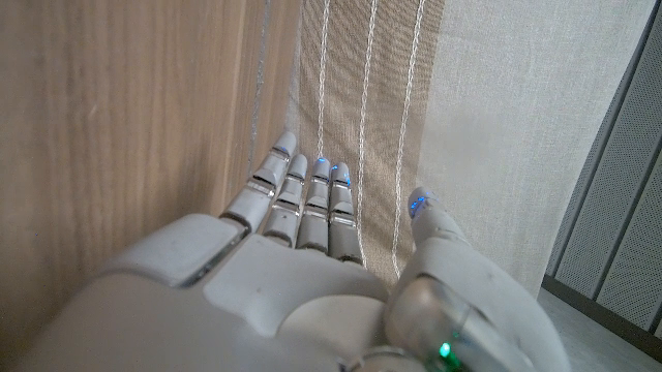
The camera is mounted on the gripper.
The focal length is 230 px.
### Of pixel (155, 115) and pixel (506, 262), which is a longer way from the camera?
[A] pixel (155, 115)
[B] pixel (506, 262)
[B] pixel (506, 262)

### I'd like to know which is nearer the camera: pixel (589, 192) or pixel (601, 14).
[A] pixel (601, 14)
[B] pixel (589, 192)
[A] pixel (601, 14)

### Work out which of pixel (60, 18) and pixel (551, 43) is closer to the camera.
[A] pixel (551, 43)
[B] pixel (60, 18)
[B] pixel (60, 18)

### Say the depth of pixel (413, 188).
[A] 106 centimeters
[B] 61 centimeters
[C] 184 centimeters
[B] 61 centimeters

